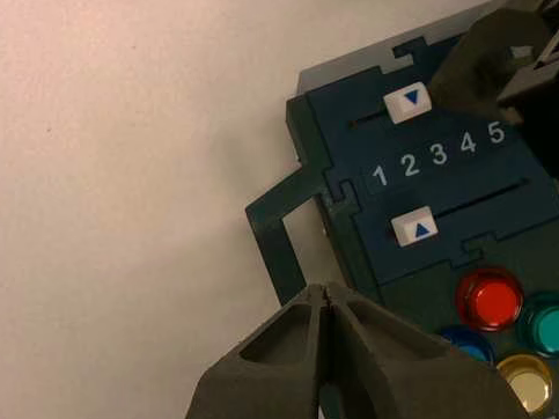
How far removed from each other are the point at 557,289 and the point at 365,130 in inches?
4.86

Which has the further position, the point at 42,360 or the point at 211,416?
the point at 42,360

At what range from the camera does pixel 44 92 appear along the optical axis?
323 mm

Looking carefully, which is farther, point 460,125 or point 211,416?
point 460,125

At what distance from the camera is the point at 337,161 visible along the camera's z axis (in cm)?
23.9

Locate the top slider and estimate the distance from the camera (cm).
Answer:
(410, 102), 22.4 cm

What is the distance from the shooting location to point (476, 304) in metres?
0.235

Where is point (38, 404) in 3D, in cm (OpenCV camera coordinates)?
(-15.9, 13.0, 33.3)

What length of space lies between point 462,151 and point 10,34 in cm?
28.3

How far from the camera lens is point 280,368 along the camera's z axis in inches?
3.35

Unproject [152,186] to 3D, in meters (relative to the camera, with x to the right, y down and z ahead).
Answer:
(-0.082, -0.015, 0.326)

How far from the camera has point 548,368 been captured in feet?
0.798

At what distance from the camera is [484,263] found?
0.793 ft

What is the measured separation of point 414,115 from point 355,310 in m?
0.140

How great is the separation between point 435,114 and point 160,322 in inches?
8.45

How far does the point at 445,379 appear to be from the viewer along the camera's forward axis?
8.0 centimetres

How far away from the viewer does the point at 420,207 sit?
0.787ft
